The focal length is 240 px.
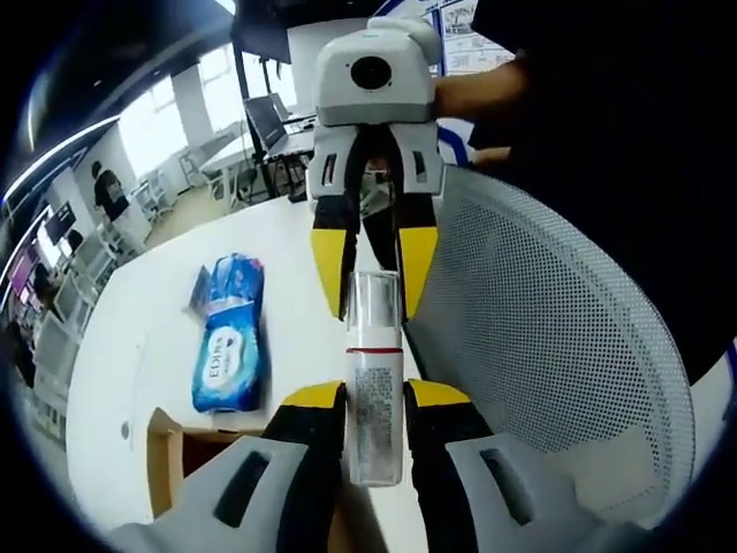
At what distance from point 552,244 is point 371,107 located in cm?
18.0

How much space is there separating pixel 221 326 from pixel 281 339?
10.8 cm

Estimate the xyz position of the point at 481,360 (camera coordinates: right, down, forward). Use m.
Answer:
(0.117, 0.096, 0.243)

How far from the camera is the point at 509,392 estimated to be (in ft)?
0.671

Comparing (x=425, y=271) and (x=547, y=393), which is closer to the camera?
(x=425, y=271)

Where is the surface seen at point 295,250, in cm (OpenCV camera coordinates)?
(-17.4, -5.0, 49.6)

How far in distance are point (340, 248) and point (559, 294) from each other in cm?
18.5

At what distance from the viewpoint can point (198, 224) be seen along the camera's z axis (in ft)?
8.007

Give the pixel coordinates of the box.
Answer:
[167, 461]

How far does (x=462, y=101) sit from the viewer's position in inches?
7.70

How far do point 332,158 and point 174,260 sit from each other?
2.375ft

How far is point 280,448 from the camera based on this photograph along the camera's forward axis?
2.09 inches

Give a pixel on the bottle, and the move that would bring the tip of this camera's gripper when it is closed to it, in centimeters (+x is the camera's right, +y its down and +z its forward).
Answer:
(374,346), offset (0.1, -1.8, -1.8)

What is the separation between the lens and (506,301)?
0.217 metres

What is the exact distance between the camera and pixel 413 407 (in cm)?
8.9

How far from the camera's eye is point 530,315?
0.191m

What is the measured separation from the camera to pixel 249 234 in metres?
0.572

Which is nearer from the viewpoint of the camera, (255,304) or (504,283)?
(504,283)

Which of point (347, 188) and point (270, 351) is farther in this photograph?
point (270, 351)
